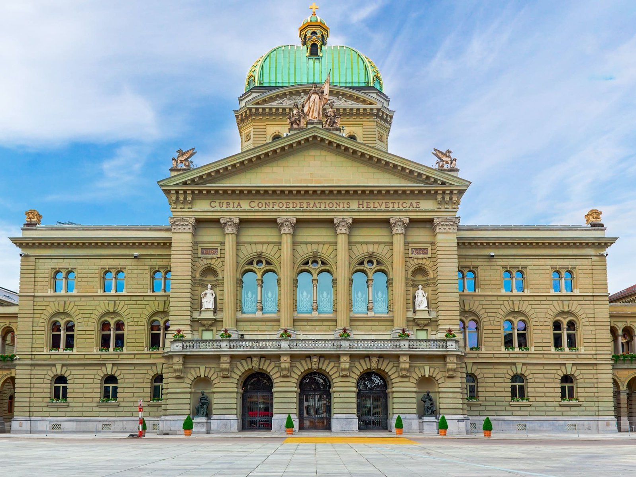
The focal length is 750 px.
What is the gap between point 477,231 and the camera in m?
64.5

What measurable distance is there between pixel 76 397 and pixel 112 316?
711 centimetres

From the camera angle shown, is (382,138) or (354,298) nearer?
(354,298)

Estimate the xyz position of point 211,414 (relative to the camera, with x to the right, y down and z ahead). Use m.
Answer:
(-7.76, 12.77, 54.63)

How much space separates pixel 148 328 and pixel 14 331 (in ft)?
43.1

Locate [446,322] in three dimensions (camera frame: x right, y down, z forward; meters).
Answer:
(9.55, 6.27, 56.15)

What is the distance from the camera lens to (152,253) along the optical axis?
208ft

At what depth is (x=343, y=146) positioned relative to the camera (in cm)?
5787

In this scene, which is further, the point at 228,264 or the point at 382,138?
the point at 382,138

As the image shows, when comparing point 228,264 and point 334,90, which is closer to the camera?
point 228,264

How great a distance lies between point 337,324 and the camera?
5622 cm

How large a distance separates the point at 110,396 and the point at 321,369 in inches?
744

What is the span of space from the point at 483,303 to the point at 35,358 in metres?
37.4

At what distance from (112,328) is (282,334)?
1653cm

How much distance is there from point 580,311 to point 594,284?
8.63 feet

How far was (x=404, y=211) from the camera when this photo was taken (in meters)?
57.7

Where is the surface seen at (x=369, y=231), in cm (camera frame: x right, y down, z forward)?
(397, -56, 5840)

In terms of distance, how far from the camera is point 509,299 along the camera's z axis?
2489 inches

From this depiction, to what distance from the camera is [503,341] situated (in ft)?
206

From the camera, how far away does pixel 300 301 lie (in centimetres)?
5772

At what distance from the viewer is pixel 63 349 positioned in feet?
205
